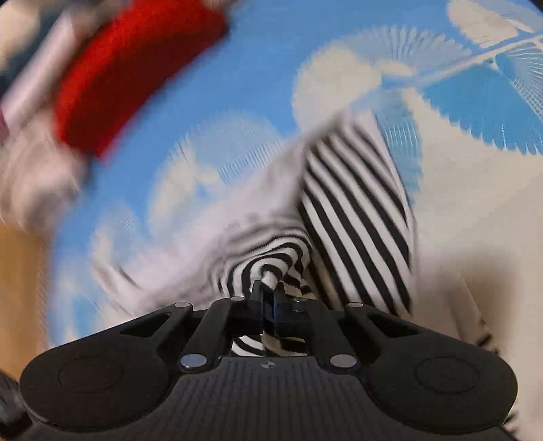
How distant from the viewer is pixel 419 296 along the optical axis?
0.179 meters

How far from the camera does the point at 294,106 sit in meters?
0.323

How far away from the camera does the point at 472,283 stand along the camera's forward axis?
156mm

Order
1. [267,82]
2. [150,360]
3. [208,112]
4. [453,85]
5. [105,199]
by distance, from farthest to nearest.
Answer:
1. [105,199]
2. [208,112]
3. [267,82]
4. [453,85]
5. [150,360]

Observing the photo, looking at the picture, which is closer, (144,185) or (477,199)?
(477,199)

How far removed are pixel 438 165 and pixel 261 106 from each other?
0.272 metres

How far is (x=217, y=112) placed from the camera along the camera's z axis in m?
0.423

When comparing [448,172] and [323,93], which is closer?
[448,172]

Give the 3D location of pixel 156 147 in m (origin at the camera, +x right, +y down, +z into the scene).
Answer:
(-0.251, -0.182, 0.509)

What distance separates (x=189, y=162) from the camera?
41.8 cm

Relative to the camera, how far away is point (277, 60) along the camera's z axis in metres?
0.377

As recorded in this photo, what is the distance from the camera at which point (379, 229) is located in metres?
0.212

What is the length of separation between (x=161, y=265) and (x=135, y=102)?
0.488m

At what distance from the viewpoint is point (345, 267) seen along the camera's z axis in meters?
0.220

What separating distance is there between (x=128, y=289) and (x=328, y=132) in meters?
0.400

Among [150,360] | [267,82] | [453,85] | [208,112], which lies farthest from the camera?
[208,112]

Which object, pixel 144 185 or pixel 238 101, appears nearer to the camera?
pixel 238 101

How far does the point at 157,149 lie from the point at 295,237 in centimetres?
42.1

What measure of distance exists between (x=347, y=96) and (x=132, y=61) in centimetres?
50.9

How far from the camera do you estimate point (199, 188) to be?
0.381 m

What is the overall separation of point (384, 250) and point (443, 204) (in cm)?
7.1

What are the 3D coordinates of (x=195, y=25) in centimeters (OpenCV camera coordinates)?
(-17.2, -47.3, 43.0)

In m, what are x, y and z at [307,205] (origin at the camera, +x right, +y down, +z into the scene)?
(0.039, -0.024, 0.254)
